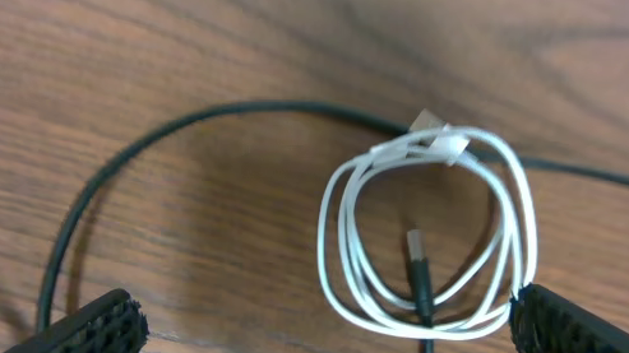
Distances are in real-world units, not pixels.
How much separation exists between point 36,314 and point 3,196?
4.8 centimetres

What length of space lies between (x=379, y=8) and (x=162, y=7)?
10.6cm

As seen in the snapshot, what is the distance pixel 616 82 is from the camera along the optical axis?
0.221m

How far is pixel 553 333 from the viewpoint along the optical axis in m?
0.079

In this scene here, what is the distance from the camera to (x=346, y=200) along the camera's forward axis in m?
0.182

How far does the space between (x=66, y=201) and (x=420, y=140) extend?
0.504 feet

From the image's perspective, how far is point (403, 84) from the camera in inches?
7.93

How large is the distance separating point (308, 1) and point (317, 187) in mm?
95

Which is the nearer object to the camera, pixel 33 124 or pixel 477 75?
pixel 33 124

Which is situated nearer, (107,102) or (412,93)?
(107,102)

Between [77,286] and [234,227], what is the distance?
63mm

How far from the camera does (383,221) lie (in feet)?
0.604

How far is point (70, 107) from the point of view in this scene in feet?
0.581

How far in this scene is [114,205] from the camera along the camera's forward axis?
17.1cm

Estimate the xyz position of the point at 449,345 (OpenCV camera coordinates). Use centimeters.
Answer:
(5.8, 7.2, 17.6)

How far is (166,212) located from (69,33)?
9.3 centimetres

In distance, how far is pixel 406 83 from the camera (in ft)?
0.662

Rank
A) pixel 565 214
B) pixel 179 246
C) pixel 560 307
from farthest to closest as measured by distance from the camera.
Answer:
pixel 565 214 → pixel 179 246 → pixel 560 307

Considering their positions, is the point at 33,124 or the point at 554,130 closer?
the point at 33,124

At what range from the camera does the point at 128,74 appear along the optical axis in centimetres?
18.4

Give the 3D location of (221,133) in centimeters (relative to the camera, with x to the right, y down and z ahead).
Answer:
(-4.1, -1.9, 18.3)

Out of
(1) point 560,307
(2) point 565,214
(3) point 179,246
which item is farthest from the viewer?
(2) point 565,214

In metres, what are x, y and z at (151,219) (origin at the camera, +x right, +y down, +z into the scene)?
(-0.066, 0.018, 0.171)
